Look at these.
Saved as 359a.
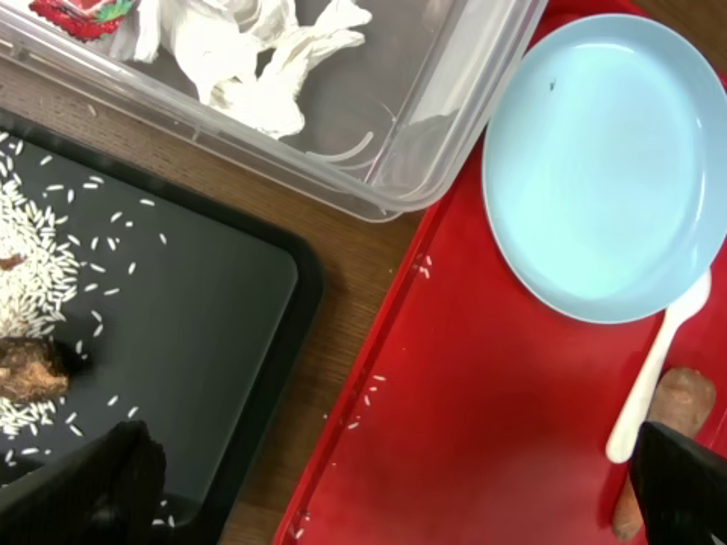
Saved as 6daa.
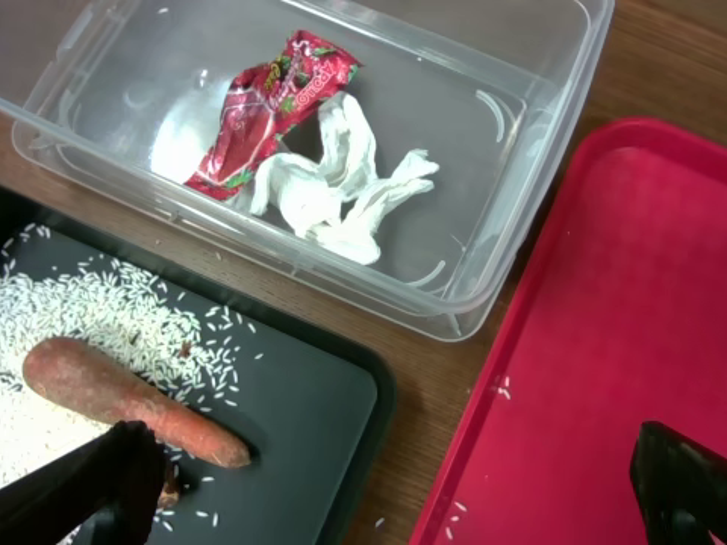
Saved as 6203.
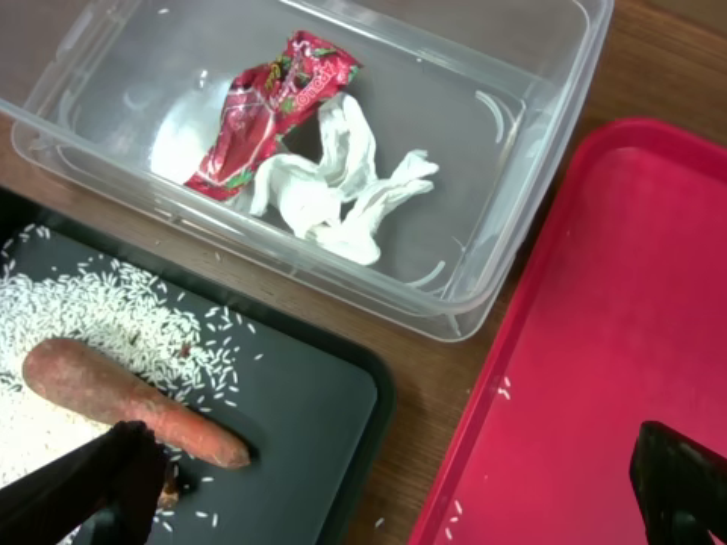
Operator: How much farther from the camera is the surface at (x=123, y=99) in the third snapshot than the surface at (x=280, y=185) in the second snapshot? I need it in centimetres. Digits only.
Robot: 5.2
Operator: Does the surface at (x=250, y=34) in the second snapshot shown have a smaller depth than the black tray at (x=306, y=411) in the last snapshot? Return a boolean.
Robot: False
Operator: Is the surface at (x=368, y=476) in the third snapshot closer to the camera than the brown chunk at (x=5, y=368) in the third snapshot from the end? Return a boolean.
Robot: False
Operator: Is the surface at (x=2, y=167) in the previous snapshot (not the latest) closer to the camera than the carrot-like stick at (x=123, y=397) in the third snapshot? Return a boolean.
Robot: False
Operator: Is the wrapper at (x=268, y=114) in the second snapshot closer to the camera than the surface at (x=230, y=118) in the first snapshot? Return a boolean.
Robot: False
